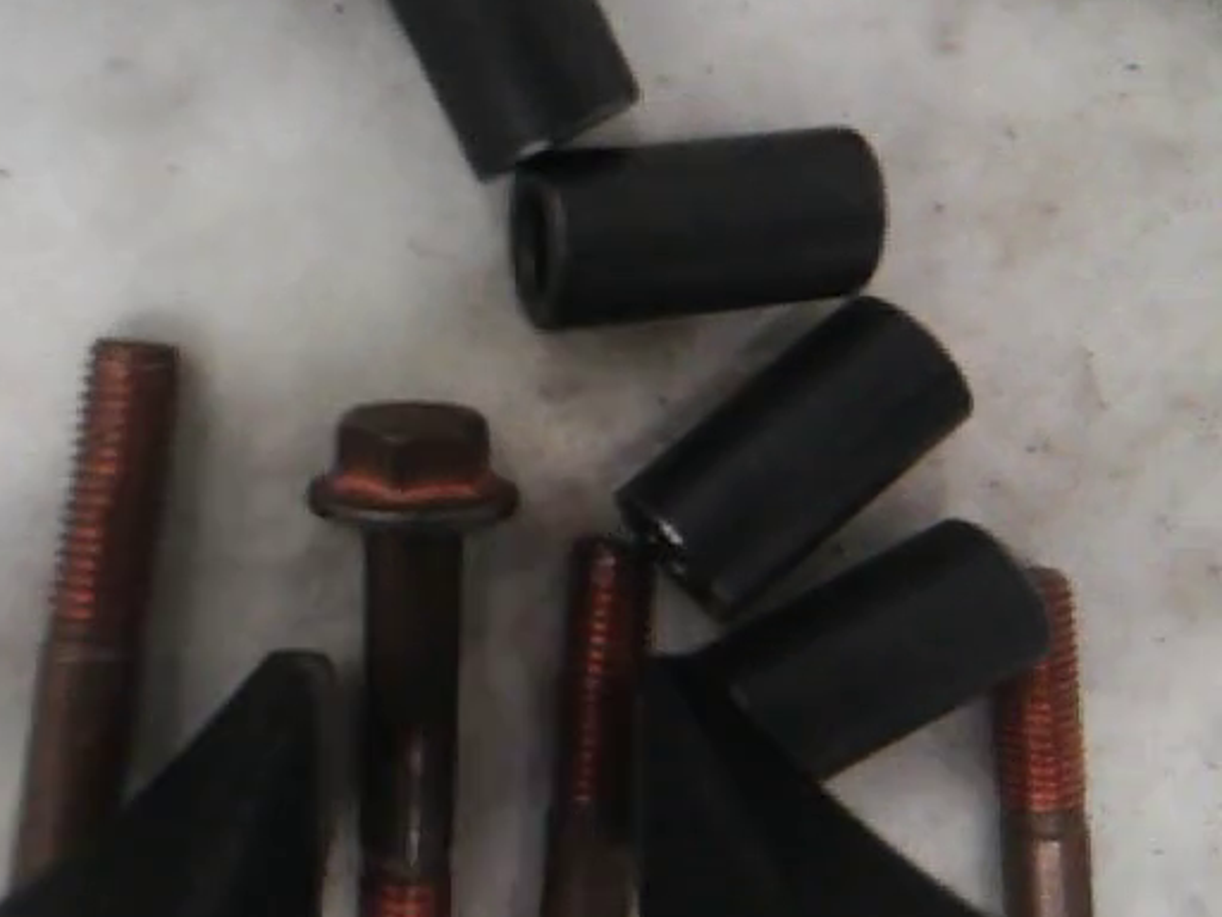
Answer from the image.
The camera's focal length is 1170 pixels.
> Actual length of the matt black cylindrical sleeves near (698, 228), please. In cm, please. Just the number.
3.4
> Tell me how far into the scene the matt black cylindrical sleeves near (698, 228) sits, measured from the camera. In cm, please. Just the number.
10.1
> Set the gripper width for the matt black cylindrical sleeves near (698, 228): how wide is it? In cm, please. Just the number.
1.5
